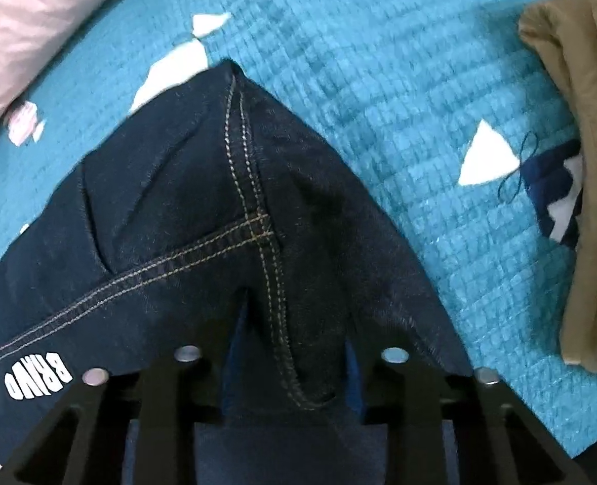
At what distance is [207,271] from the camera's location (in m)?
0.138

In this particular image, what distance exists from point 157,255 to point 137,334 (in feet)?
0.153

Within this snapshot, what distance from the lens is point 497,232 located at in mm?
136

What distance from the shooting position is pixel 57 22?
19.1cm

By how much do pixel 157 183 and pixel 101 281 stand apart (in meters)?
0.067

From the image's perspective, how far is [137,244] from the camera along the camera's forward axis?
0.147m

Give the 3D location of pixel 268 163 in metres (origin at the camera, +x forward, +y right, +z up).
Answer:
(0.134, -0.013, 0.034)

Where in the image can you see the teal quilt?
(389, 41)

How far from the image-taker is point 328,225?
5.30 inches

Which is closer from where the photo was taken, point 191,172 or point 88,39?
point 191,172

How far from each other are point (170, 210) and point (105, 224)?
0.161 ft

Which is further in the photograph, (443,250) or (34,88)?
(34,88)

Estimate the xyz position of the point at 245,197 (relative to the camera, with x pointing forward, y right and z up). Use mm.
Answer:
(134, -23, 19)

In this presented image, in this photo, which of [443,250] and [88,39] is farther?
[88,39]

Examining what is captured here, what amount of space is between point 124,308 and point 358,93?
0.557ft

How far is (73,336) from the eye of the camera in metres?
0.163

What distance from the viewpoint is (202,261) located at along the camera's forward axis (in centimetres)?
13.8

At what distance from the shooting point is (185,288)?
14.0 cm

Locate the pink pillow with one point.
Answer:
(9, 15)
